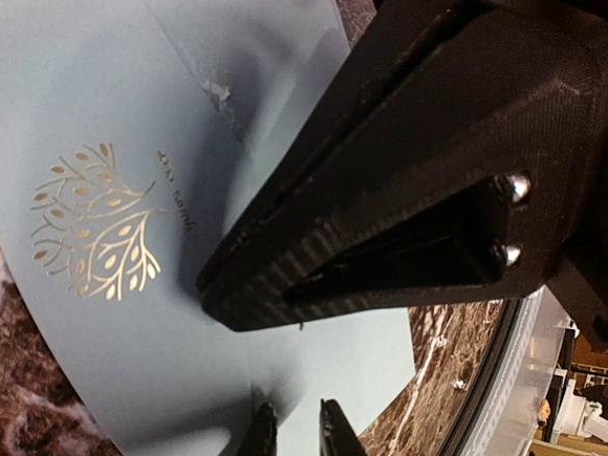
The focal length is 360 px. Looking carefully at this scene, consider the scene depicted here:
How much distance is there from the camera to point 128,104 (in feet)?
0.219

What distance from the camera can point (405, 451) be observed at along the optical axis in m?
0.157

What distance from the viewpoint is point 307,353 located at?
10.4 cm

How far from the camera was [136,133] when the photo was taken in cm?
6.9

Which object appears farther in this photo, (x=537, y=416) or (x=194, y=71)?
(x=537, y=416)

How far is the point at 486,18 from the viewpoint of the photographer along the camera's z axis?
0.148 feet

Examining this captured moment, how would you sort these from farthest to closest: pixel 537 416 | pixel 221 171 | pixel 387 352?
pixel 537 416 > pixel 387 352 > pixel 221 171

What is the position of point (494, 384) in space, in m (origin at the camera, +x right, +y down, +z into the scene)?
(0.156, 0.127, 0.248)

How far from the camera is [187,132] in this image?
76mm

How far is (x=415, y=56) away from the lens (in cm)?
5.5

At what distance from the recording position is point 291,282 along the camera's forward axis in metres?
0.066

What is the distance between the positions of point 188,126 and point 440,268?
6.6cm

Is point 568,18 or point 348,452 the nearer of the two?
point 568,18

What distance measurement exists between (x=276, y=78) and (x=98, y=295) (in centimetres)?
7.0

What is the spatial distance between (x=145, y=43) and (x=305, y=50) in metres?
0.049

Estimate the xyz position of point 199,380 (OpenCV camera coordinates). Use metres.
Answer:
(-0.025, 0.037, 0.080)

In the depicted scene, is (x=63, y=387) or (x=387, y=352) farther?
(x=387, y=352)

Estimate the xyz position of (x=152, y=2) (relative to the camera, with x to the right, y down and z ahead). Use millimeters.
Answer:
(-35, -53, 67)

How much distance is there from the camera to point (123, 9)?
63mm

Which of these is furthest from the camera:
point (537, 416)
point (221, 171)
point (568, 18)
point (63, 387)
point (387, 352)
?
point (537, 416)

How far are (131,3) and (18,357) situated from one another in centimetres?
8.0

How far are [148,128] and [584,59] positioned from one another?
0.260ft

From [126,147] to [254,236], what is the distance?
0.033m
